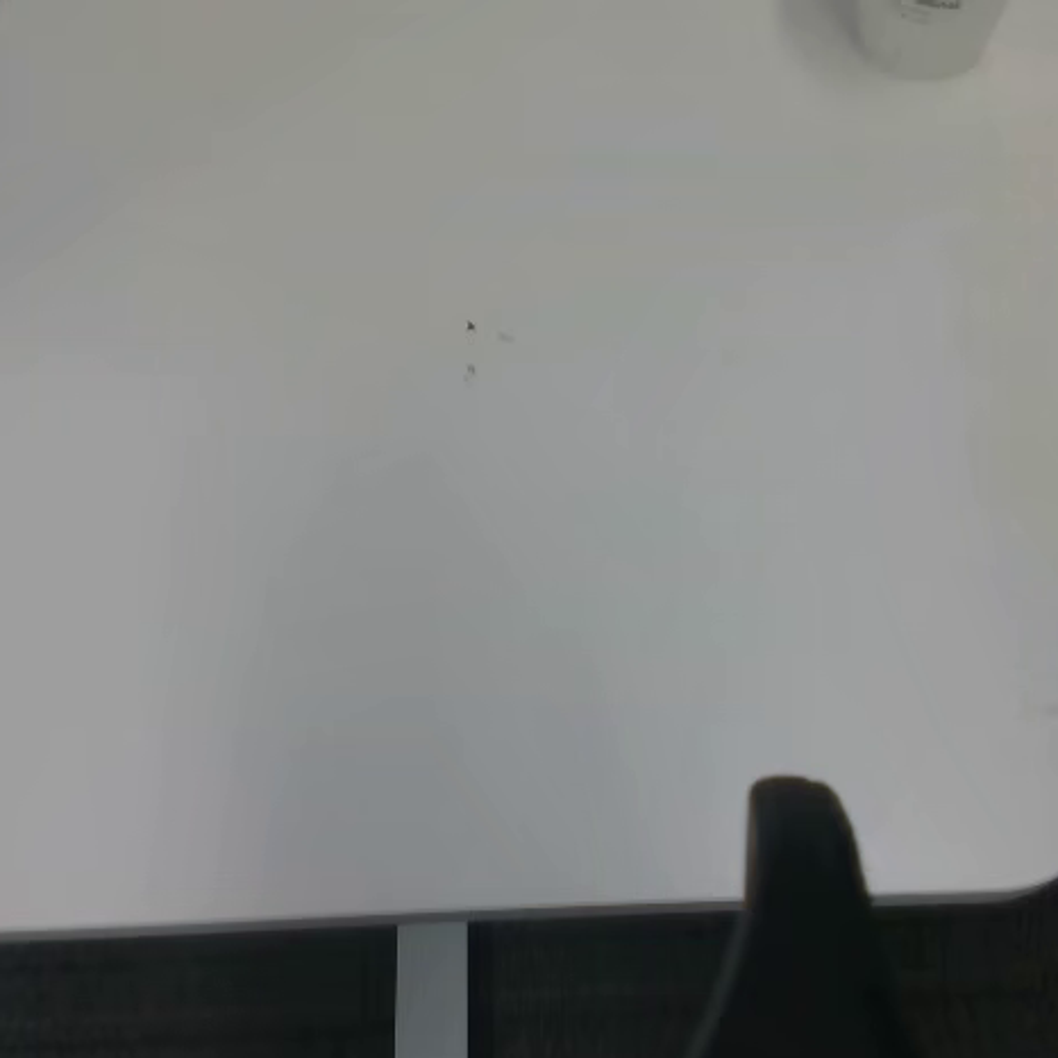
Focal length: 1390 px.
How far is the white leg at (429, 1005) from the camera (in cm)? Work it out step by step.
Actual size ≈ 5.8 cm
Edge pixels: (396, 1005), (466, 1005)
Apparent size = 466 − 396 = 70 px
Distance from the camera = focal length × actual size / apparent size = 1390 × 5.8 / 70 = 115.2 cm
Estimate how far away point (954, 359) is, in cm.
54.5
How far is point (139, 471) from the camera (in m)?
0.529
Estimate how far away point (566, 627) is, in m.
0.498
